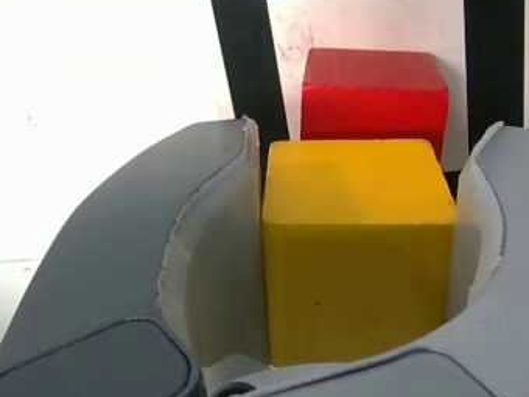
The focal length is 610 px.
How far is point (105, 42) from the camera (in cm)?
21.0
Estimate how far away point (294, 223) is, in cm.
12.0
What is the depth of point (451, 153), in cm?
21.3
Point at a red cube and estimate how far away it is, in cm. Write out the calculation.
Position in the image: (360, 94)
Opposite edges: (304, 87), (447, 108)
Size in pixels = sqrt((447 - 304)**2 + (108 - 87)**2) = 145 px
True size ~ 3.9 cm
Depth = focal length * true size / size in pixels = 610 * 3.9 / 145 = 16.4 cm
